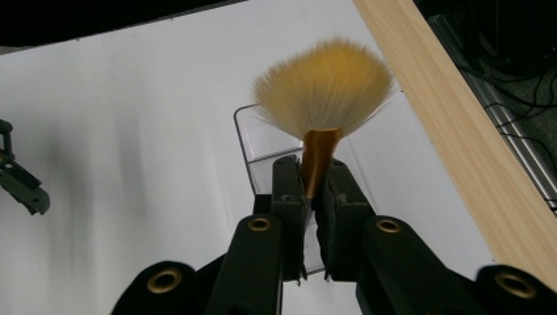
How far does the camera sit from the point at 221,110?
0.336 m

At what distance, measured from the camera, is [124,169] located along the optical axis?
313 millimetres

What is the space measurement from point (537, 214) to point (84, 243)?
1.593 ft

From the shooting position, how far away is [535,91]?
113.5 centimetres

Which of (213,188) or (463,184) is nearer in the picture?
(213,188)

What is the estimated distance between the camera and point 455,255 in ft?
0.907

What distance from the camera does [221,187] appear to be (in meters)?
0.303

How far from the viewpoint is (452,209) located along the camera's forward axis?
294 millimetres

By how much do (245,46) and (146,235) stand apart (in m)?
0.255

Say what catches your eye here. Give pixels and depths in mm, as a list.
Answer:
- wooden strip (453,124): 355 mm
- fan brush (322,84): 79 mm

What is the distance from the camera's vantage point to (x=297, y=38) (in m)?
0.374

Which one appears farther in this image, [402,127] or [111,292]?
[402,127]

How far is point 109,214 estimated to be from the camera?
0.295 metres

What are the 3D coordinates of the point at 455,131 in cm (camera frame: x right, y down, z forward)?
(21.9, -3.2, 35.1)

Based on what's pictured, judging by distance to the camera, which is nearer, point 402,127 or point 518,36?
point 402,127

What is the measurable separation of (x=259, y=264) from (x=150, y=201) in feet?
0.906

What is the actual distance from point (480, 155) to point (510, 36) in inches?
43.44

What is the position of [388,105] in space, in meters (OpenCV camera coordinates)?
(0.131, -0.062, 0.339)
